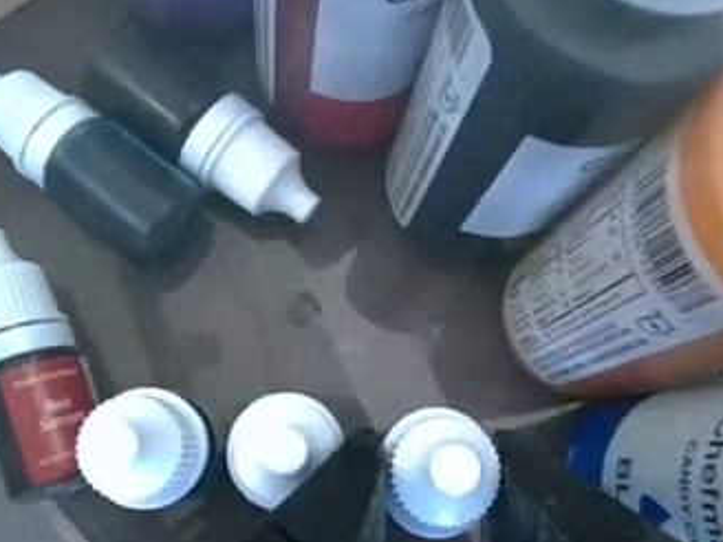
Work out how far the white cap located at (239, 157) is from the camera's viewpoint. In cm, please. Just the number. 13.1
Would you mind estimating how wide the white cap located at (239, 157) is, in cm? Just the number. 1.5
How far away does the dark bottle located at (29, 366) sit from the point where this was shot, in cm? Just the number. 12.2
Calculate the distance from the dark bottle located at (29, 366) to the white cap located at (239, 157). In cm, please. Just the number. 5.2
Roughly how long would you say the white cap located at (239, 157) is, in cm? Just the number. 2.7
